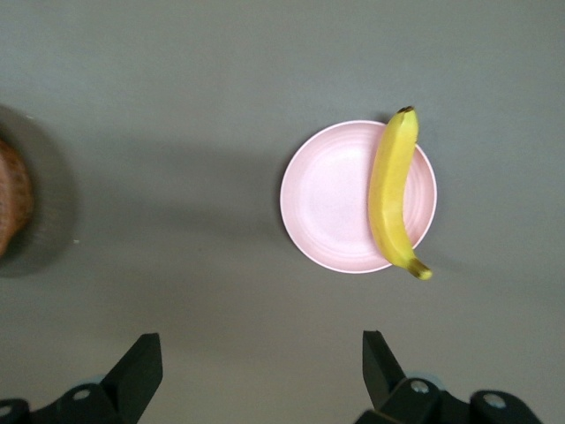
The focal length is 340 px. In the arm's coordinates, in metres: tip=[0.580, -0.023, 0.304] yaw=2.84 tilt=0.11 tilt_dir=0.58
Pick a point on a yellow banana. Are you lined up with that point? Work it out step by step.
Yellow banana: pixel (395, 152)
Going straight down, the gripper lands at: (290, 214)
Gap right in the picture ≈ 0.115 m
Gap up in the picture ≈ 0.080 m
Picture right, in the arm's axes = (cos(yaw), sin(yaw)) = (cos(2.84), sin(2.84)) = (-0.955, 0.297)
Picture up, in the arm's axes = (-sin(yaw), cos(yaw)) = (-0.297, -0.955)
Move = gap right × picture right + gap up × picture up = 0.115 × (-0.955, 0.297) + 0.080 × (-0.297, -0.955) = (-0.134, -0.042) m
Target = tip + move = (0.580, -0.023) + (-0.134, -0.042) = (0.446, -0.065) m
Length of the move = √((-0.134)² + (-0.042)²) = 0.140 m
Lined up (within 0.02 m)? 0.140 ≥ 0.02, so no
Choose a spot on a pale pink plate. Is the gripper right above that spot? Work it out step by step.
Pale pink plate: pixel (324, 189)
Going straight down, the gripper lands at: (290, 214)
Gap right in the picture ≈ 0.045 m
Gap up in the picture ≈ 0.031 m
Picture right, in the arm's axes = (cos(yaw), sin(yaw)) = (cos(2.84), sin(2.84)) = (-0.955, 0.297)
Picture up, in the arm's axes = (-sin(yaw), cos(yaw)) = (-0.297, -0.955)
Move = gap right × picture right + gap up × picture up = 0.045 × (-0.955, 0.297) + 0.031 × (-0.297, -0.955) = (-0.052, -0.016) m
Target = tip + move = (0.580, -0.023) + (-0.052, -0.016) = (0.528, -0.039) m
Length of the move = √((-0.052)² + (-0.016)²) = 0.054 m
Lined up (within 0.02 m)? 0.054 ≥ 0.02, so no
